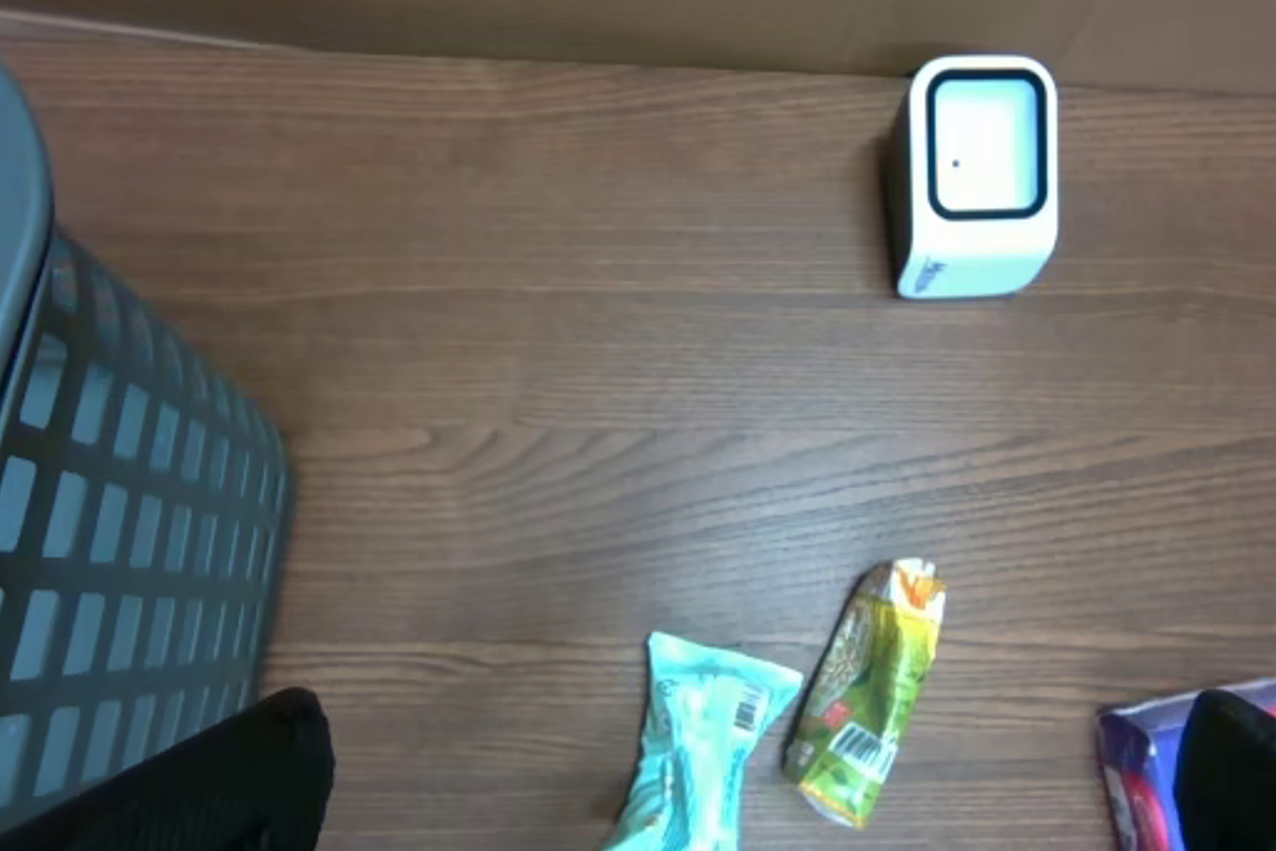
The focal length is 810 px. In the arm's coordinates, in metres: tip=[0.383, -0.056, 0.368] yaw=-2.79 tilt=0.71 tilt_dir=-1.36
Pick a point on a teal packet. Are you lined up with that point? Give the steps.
Teal packet: at (722, 692)
Spot straight below the gripper: (663, 668)
Offset right in the image ≈ 0.032 m
Offset up in the image ≈ -0.013 m
Image right, in the arm's axes = (cos(yaw), sin(yaw)) = (cos(-2.79), sin(-2.79)) = (-0.939, -0.344)
Image up, in the arm's axes = (-sin(yaw), cos(yaw)) = (0.344, -0.939)
Move = offset right * image right + offset up * image up = 0.032 * (-0.939, -0.344) + (-0.013) * (0.344, -0.939) = (-0.035, 0.001) m
Target = tip + move = (0.383, -0.056) + (-0.035, 0.001) = (0.348, -0.055) m
Length of the move = sqrt((-0.035)^2 + 0.001^2) = 0.035 m
Lined up (within 0.02 m)? 0.035 >= 0.02, so no
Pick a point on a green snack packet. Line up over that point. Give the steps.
Green snack packet: at (866, 688)
Spot straight below the gripper: (663, 668)
Offset right in the image ≈ 0.105 m
Offset up in the image ≈ -0.009 m
Image right, in the arm's axes = (cos(yaw), sin(yaw)) = (cos(-2.79), sin(-2.79)) = (-0.939, -0.344)
Image up, in the arm's axes = (-sin(yaw), cos(yaw)) = (0.344, -0.939)
Move = offset right * image right + offset up * image up = 0.105 * (-0.939, -0.344) + (-0.009) * (0.344, -0.939) = (-0.102, -0.028) m
Target = tip + move = (0.383, -0.056) + (-0.102, -0.028) = (0.281, -0.084) m
Length of the move = sqrt((-0.102)^2 + (-0.028)^2) = 0.106 m
Lined up before the move (within 0.02 m)? 0.106 >= 0.02, so no
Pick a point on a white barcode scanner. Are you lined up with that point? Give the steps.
White barcode scanner: at (971, 160)
Spot straight below the gripper: (663, 668)
Offset right in the image ≈ 0.167 m
Offset up in the image ≈ 0.286 m
Image right, in the arm's axes = (cos(yaw), sin(yaw)) = (cos(-2.79), sin(-2.79)) = (-0.939, -0.344)
Image up, in the arm's axes = (-sin(yaw), cos(yaw)) = (0.344, -0.939)
Move = offset right * image right + offset up * image up = 0.167 * (-0.939, -0.344) + 0.286 * (0.344, -0.939) = (-0.058, -0.326) m
Target = tip + move = (0.383, -0.056) + (-0.058, -0.326) = (0.325, -0.382) m
Length of the move = sqrt((-0.058)^2 + (-0.326)^2) = 0.331 m
Lined up (within 0.02 m)? 0.331 >= 0.02, so no
